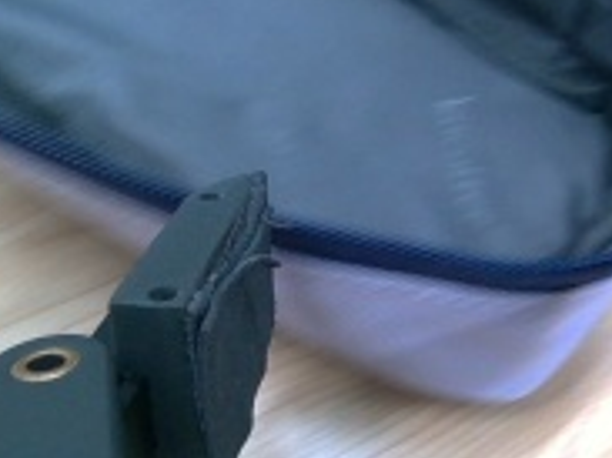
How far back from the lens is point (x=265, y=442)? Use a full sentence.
The depth of point (x=265, y=442) is 5 inches.

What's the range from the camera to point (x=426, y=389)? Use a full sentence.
From where the picture was taken, point (x=426, y=389) is about 6 inches away.

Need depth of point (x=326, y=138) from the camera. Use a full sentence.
Point (x=326, y=138) is at a depth of 7 inches.

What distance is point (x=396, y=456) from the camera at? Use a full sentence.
Along the camera's viewing axis, point (x=396, y=456) is 5 inches out.

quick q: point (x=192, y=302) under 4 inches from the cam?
yes

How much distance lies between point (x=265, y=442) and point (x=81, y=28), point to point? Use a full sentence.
Point (x=265, y=442) and point (x=81, y=28) sit about 4 inches from each other.

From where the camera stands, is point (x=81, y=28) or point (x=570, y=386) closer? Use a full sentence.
Between point (x=81, y=28) and point (x=570, y=386), the lens is nearest to point (x=570, y=386).

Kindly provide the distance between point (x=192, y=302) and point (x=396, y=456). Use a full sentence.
The 3D distance between point (x=192, y=302) and point (x=396, y=456) comes to 3 inches.

